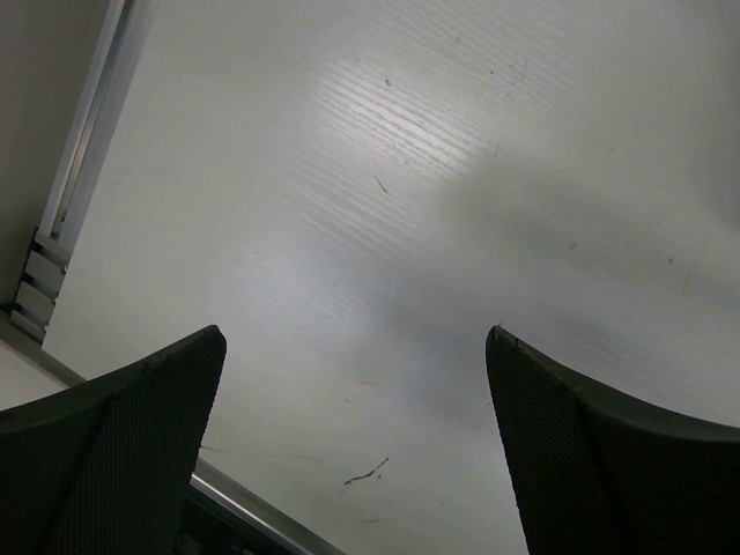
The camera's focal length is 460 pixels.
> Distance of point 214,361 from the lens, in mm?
around 139 millimeters
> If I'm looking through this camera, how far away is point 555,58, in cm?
around 23.5 centimeters
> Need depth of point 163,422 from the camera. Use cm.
around 10.5 centimeters
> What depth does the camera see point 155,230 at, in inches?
around 12.1 inches
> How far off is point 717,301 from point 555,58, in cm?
around 15.6 centimeters
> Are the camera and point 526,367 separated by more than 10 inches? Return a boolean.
false
